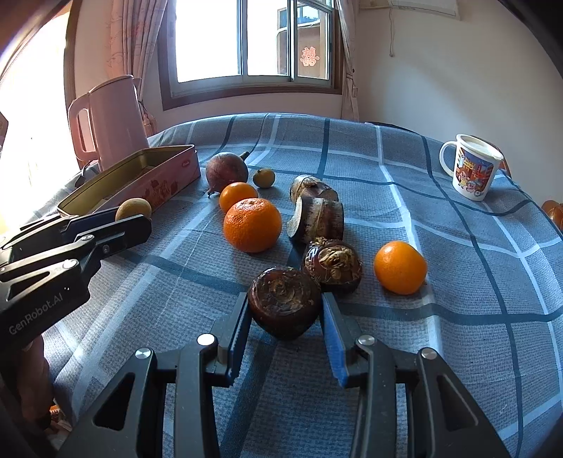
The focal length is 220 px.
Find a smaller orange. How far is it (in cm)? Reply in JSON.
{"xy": [237, 191], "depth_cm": 19.6}
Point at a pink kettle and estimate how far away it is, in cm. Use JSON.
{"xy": [116, 129], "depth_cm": 31.3}
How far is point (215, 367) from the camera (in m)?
0.065
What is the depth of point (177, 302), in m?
0.133
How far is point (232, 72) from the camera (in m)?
1.124
